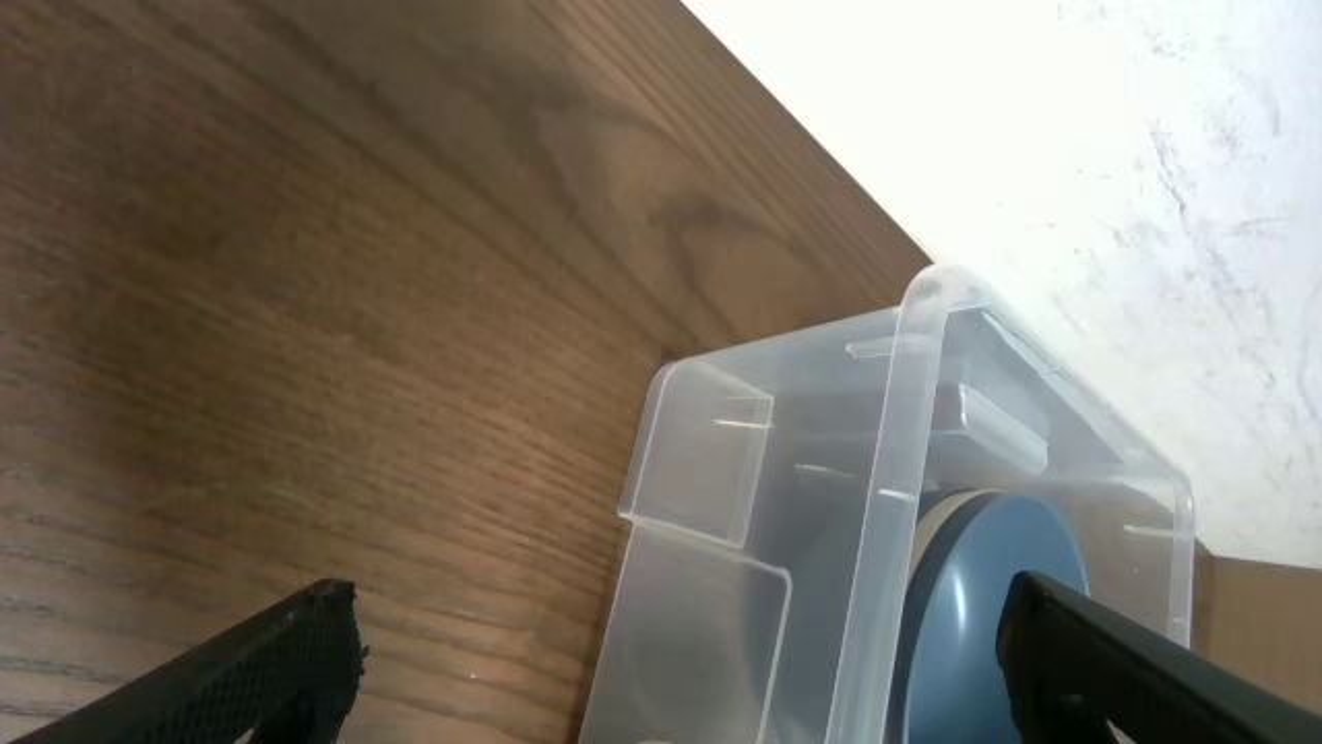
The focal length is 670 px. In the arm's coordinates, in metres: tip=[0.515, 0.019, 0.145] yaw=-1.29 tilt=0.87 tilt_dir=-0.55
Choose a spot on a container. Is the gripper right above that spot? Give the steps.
Container: at (920, 362)
Where the gripper would land: (340, 509)
Offset right in the image ≈ 0.110 m
Offset up in the image ≈ 0.045 m
Image right, in the arm's axes = (cos(yaw), sin(yaw)) = (cos(-1.29), sin(-1.29)) = (0.277, -0.961)
Image up, in the arm's axes = (-sin(yaw), cos(yaw)) = (0.961, 0.277)
Move = offset right × image right + offset up × image up = 0.110 × (0.277, -0.961) + 0.045 × (0.961, 0.277) = (0.074, -0.093) m
Goal = tip + move = (0.515, 0.019) + (0.074, -0.093) = (0.589, -0.074) m
Distance to move = √(0.074² + (-0.093)²) = 0.119 m
Lined up (within 0.02 m)? 0.119 ≥ 0.02, so no
